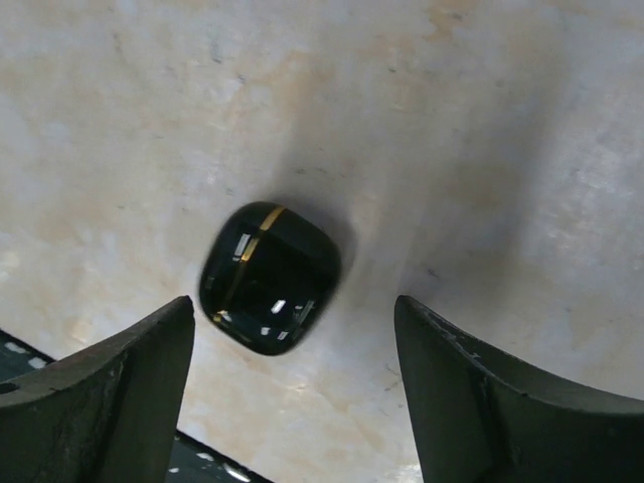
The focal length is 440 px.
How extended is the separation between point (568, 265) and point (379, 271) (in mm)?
57

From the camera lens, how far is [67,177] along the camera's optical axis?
180mm

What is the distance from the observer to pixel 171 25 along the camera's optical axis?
14.2cm

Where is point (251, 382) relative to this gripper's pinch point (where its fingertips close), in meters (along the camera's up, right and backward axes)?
(-0.040, -0.022, -0.040)

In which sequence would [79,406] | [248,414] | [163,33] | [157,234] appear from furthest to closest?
1. [248,414]
2. [157,234]
3. [163,33]
4. [79,406]

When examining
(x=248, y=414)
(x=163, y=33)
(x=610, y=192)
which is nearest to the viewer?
(x=610, y=192)

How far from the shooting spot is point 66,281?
203 millimetres

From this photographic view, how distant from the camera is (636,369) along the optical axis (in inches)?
5.37

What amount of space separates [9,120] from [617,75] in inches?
8.58

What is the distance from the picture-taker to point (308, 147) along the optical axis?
143 millimetres

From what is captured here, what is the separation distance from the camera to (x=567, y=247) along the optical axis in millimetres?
130

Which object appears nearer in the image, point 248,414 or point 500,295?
point 500,295

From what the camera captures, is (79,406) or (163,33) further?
(163,33)

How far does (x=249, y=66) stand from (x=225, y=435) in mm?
166

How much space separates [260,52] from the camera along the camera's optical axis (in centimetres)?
13.6

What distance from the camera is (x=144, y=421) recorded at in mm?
98

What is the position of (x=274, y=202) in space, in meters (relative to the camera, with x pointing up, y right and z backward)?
(0.014, -0.017, -0.154)

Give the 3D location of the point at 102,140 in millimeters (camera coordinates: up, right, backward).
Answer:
(40, -87, -167)

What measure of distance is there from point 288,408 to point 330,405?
0.020m

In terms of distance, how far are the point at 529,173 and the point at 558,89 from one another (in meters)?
0.023

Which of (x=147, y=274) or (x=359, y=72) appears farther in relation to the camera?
(x=147, y=274)

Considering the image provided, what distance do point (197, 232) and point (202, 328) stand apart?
0.045 meters

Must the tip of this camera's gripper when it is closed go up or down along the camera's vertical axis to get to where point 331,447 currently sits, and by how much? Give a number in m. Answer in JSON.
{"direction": "down", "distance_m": 0.068}

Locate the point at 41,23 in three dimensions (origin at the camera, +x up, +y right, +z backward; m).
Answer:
(0.081, -0.104, -0.157)

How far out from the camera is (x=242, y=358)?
0.609 ft

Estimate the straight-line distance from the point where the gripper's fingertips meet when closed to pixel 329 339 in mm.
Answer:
28

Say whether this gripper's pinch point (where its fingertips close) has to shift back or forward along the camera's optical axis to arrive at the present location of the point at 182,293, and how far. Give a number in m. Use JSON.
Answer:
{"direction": "forward", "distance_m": 0.034}
